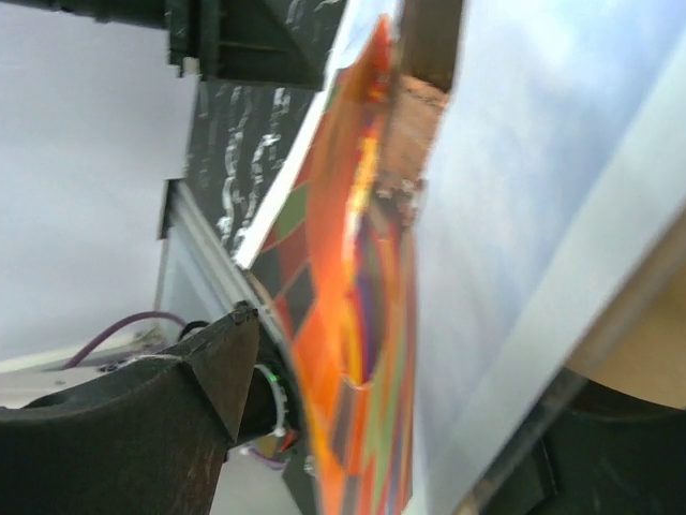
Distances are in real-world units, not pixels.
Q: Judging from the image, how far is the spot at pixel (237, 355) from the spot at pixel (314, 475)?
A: approx 33 cm
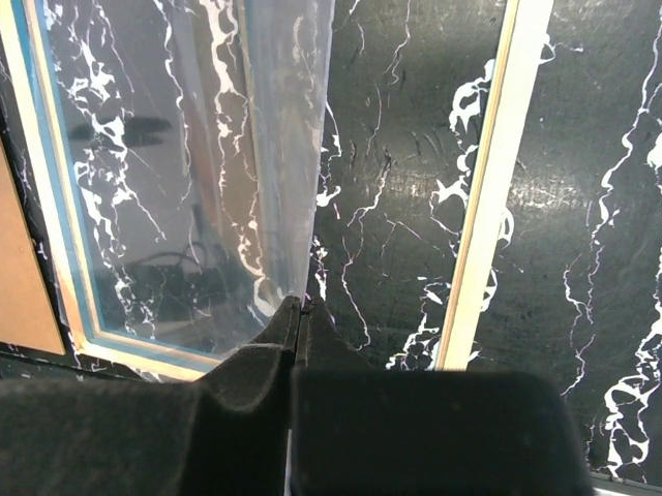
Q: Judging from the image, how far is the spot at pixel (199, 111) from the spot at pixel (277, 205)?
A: approx 8 cm
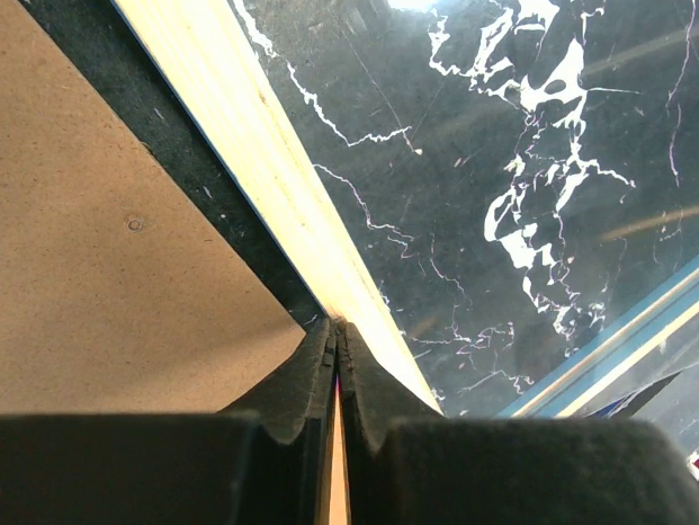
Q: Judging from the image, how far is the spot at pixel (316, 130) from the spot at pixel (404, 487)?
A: approx 11 cm
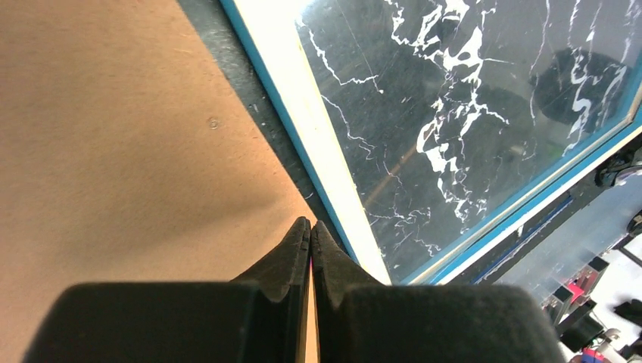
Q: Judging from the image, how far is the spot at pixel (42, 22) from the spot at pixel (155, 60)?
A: approx 3 cm
